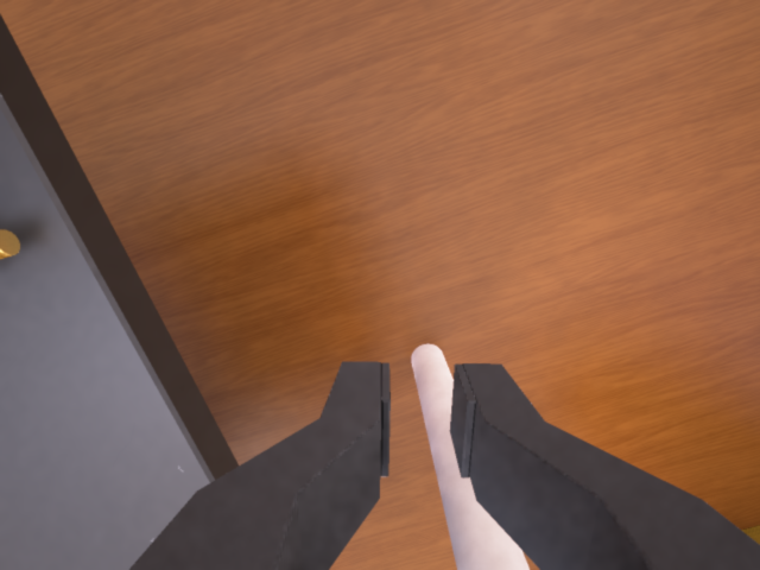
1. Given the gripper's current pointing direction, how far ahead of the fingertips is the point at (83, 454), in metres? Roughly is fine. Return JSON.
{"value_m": 0.09}
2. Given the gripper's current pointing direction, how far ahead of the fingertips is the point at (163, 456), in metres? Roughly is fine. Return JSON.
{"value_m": 0.09}
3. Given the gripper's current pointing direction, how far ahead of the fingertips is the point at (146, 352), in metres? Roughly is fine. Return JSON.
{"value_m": 0.10}
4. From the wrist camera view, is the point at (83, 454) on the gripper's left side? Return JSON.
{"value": true}
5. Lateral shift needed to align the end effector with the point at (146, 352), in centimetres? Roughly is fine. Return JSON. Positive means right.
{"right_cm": -13}
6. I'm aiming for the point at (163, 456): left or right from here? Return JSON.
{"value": "left"}
